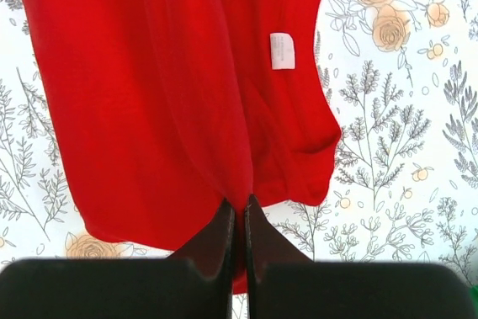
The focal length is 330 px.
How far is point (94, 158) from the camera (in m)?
0.23
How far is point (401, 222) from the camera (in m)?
0.28
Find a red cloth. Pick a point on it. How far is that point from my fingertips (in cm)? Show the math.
Where the fingertips would meet: at (241, 201), depth ≈ 14.9 cm
Red cloth: at (132, 144), depth ≈ 22.3 cm
Forward = object depth − fingertip depth = 22.3 − 14.9 = 7.4 cm
Right of the fingertips ≈ -7.4 cm
Down from the fingertips ≈ -2.9 cm
Total distance = √(forward² + right² + down²) = √(7.4² + (-7.4)² + (-2.9)²) = 10.9 cm
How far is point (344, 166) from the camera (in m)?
0.27
